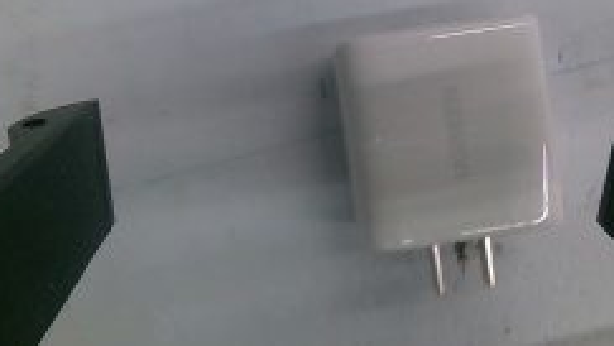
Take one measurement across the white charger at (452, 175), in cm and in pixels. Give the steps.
Real size ~ 6.5 cm
Opposite edges: (434, 29), (464, 267)
Apparent size = sqrt((464 - 434)**2 + (267 - 29)**2) = 240 px
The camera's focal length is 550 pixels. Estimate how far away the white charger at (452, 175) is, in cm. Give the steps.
Depth = focal length * real size / apparent size = 550 * 6.5 / 240 = 14.9 cm
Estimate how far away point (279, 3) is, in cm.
14.7
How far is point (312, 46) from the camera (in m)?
0.148
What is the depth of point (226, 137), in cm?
14.8
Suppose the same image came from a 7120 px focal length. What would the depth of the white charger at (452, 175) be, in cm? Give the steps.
Depth = focal length * real size / apparent size = 7120 * 6.5 / 240 = 192.8 cm
